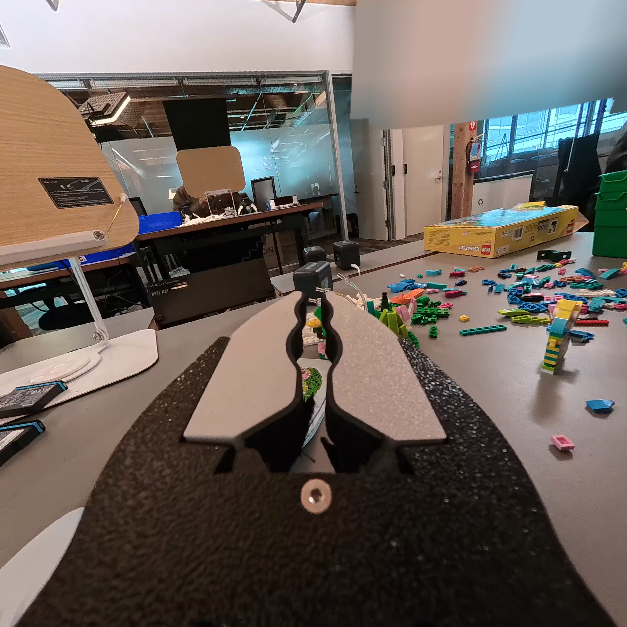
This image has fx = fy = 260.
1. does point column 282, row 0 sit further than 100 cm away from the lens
yep
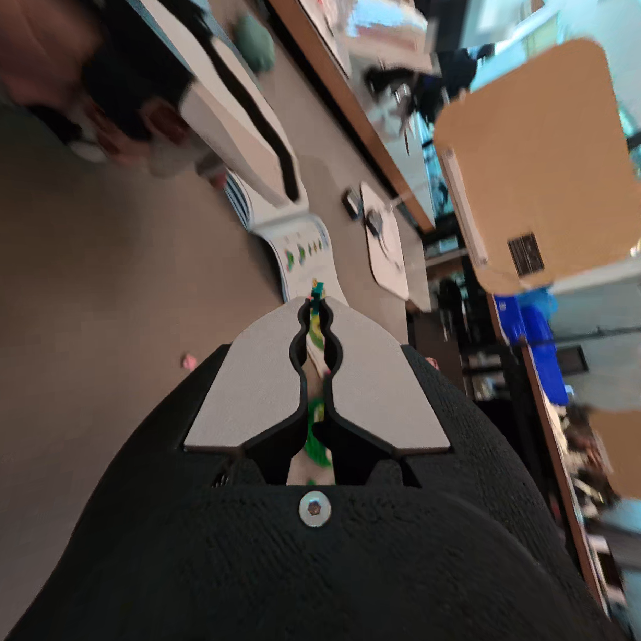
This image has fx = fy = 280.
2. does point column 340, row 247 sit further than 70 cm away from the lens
nope
